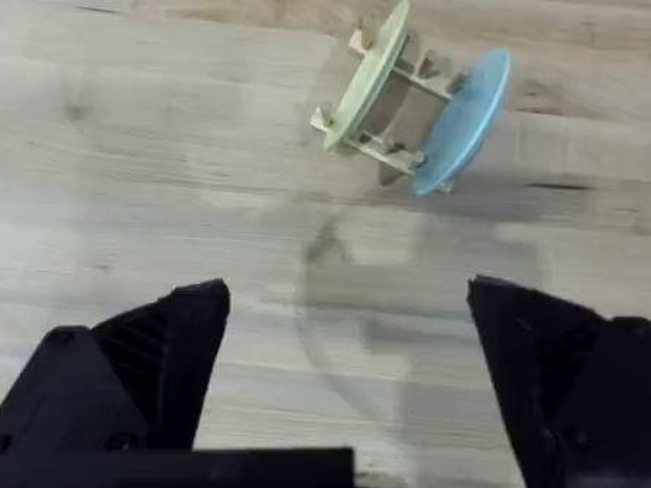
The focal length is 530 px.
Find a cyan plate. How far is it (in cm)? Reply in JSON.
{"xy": [469, 115], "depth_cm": 35.0}
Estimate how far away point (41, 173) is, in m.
0.442
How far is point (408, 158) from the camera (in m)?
0.426
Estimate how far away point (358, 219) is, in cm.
44.5
